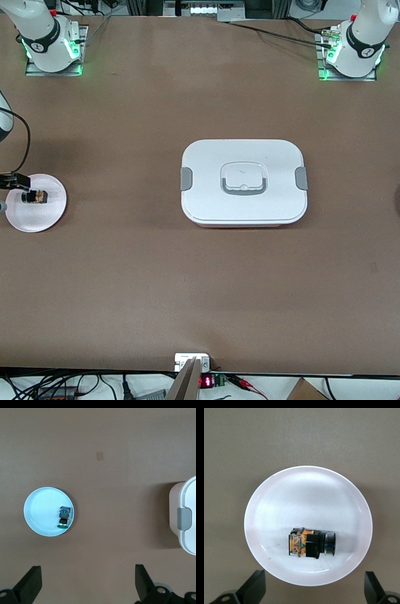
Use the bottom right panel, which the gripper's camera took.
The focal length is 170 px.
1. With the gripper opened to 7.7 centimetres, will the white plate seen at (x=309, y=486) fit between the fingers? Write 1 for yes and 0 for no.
0
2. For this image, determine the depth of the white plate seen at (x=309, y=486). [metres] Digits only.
0.244
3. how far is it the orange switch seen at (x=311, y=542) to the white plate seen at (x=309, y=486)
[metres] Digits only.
0.080
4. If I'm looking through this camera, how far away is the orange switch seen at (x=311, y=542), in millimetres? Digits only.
238
